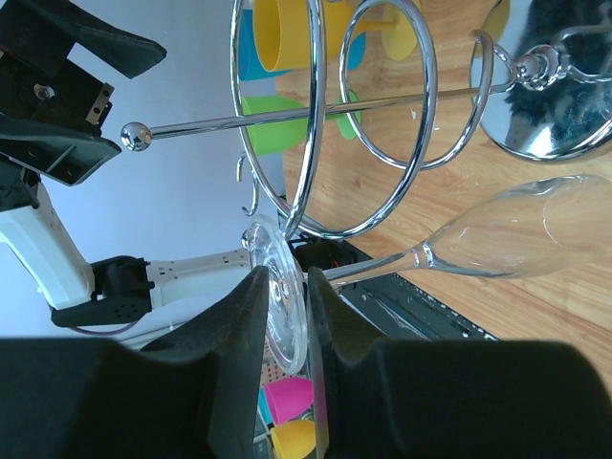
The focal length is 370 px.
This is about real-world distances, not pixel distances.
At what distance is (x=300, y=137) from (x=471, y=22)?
0.856 feet

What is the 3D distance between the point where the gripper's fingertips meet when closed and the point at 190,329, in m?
0.068

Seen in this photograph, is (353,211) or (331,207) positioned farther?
(331,207)

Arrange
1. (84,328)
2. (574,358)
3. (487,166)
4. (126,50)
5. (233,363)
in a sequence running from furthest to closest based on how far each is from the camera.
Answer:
(84,328) → (487,166) → (126,50) → (233,363) → (574,358)

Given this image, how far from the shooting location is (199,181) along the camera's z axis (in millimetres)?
908

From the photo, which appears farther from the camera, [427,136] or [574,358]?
[427,136]

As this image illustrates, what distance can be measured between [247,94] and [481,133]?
65.1 centimetres

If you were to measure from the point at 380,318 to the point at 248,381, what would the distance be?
54.6 centimetres

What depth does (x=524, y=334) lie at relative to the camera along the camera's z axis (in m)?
0.363

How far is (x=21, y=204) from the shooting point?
412 mm

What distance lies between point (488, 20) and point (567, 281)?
23.2cm

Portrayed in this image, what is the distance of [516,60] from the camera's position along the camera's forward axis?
10.64 inches

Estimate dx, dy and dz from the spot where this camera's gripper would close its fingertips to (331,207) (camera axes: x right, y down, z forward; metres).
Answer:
(0.060, -0.057, 0.559)

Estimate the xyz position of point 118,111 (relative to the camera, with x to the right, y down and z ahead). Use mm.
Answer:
(-398, -249, 794)

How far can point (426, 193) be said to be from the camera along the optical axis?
0.452 metres

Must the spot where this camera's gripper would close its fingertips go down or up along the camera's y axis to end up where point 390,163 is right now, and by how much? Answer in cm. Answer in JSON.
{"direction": "up", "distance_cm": 6.3}

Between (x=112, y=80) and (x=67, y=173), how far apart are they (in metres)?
0.569

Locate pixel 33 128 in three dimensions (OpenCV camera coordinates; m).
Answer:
(-0.198, -0.072, 0.270)

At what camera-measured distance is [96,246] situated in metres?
0.850

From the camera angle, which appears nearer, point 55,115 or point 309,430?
point 55,115

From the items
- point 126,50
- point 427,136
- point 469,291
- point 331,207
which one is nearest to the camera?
point 427,136

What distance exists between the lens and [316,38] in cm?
12.3

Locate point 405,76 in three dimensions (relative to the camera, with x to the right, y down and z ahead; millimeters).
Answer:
(123, -180, 442)

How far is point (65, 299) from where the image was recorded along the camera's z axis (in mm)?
506

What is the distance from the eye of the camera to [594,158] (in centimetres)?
27.3

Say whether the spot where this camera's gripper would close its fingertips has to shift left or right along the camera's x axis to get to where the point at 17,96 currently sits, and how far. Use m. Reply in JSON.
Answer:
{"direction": "left", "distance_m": 0.229}
